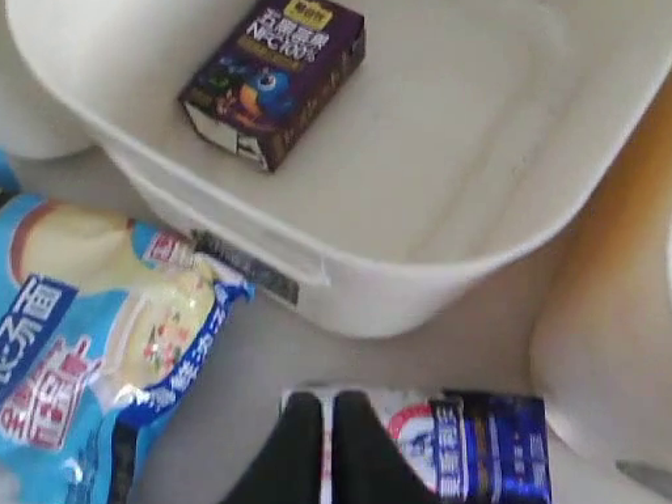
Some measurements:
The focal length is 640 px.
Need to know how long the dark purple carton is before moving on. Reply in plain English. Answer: 0.091 m end to end.
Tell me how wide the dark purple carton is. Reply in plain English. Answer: Close to 0.055 m.
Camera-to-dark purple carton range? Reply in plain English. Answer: About 0.304 m.
